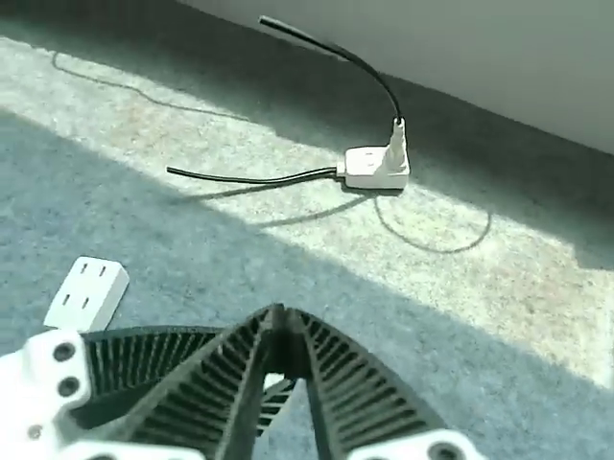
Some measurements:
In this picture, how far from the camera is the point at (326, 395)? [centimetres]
That's 8.8 centimetres.
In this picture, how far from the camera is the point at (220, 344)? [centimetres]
That's 10.0 centimetres.
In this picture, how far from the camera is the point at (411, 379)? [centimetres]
That's 26.5 centimetres.
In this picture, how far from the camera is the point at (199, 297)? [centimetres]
That's 28.2 centimetres.
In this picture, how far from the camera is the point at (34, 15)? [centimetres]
That's 43.6 centimetres.
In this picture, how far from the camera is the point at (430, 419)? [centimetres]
That's 8.0 centimetres.
